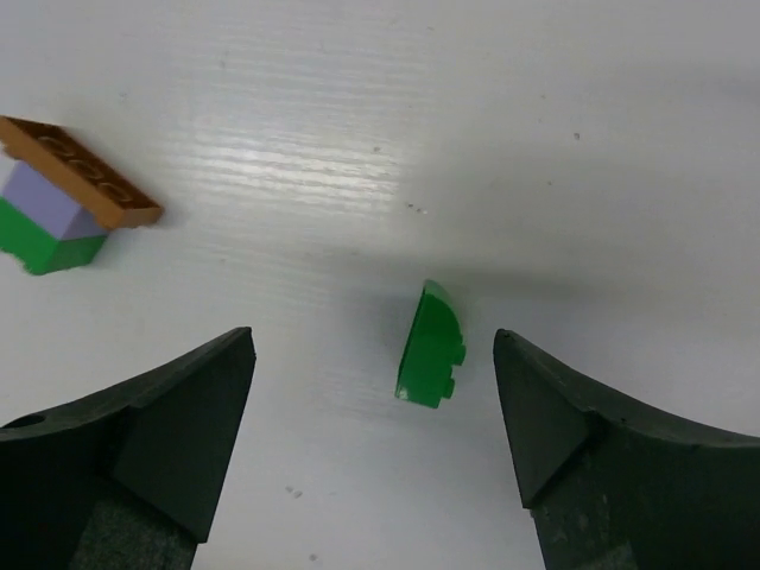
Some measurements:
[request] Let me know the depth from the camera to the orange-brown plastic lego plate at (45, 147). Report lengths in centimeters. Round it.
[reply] 19 centimeters
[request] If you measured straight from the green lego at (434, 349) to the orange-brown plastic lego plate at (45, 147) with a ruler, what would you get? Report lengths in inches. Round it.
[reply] 7 inches
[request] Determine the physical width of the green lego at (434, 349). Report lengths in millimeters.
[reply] 25 millimeters
